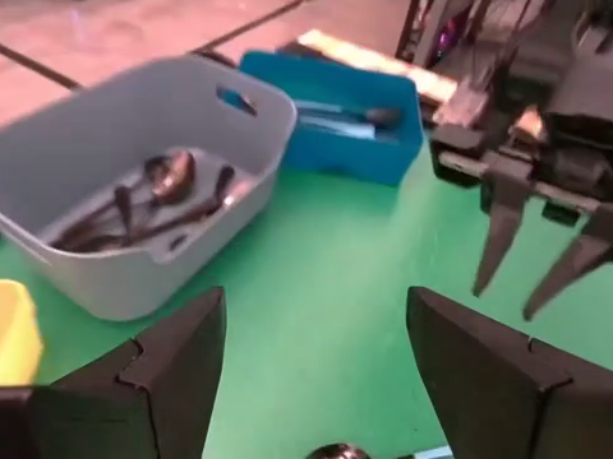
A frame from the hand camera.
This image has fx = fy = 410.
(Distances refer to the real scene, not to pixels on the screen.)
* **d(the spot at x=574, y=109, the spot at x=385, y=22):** 316 cm
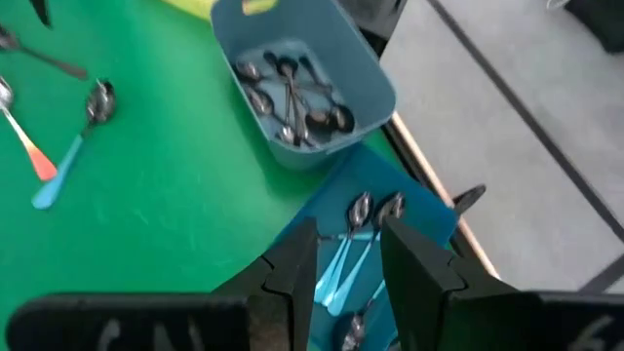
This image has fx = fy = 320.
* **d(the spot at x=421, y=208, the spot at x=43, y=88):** 60 cm
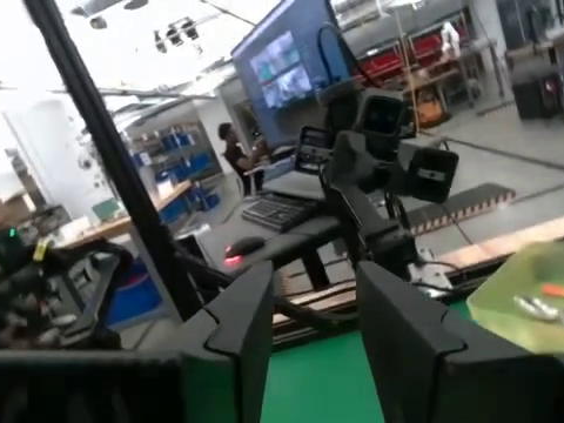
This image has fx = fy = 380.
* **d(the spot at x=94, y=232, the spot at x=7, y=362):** 252 cm
